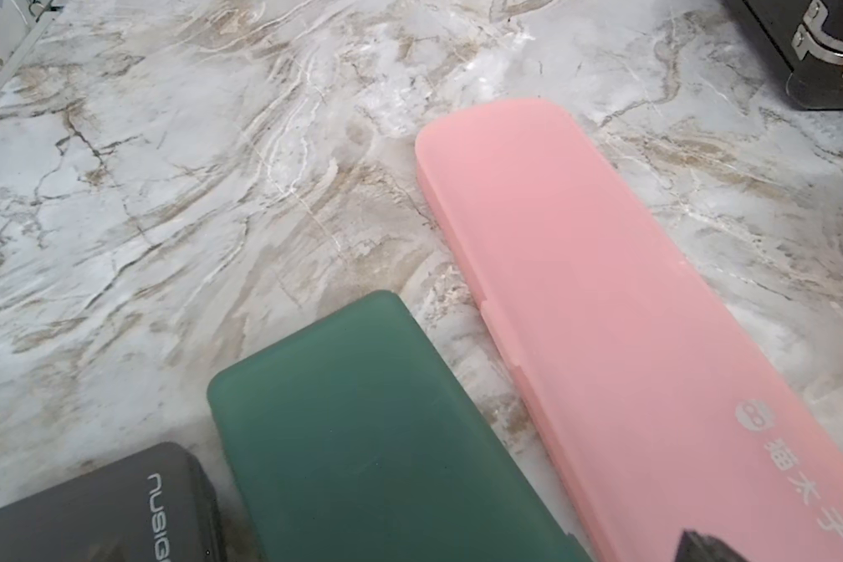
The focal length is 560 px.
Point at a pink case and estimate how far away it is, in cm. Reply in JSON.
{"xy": [681, 434], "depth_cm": 17.3}
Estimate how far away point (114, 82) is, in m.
0.317
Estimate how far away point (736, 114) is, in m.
0.279
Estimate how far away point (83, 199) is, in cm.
26.0
